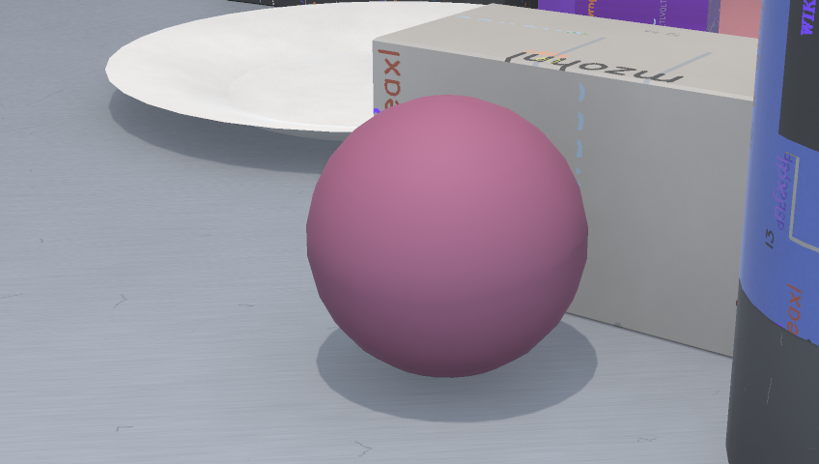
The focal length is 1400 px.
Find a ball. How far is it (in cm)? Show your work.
Position in the image: (447, 236)
Endpoints: (384, 362), (510, 110)
Span in pixels = √((510 − 384)² + (362 − 110)²) = 282 px
Actual span ≈ 6.4 cm
Distance = focal length × actual span ÷ span in pixels = 1400 × 6.4 ÷ 282 = 31.8 cm
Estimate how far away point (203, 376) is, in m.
0.339
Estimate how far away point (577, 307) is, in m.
0.369
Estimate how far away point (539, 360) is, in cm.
34.6
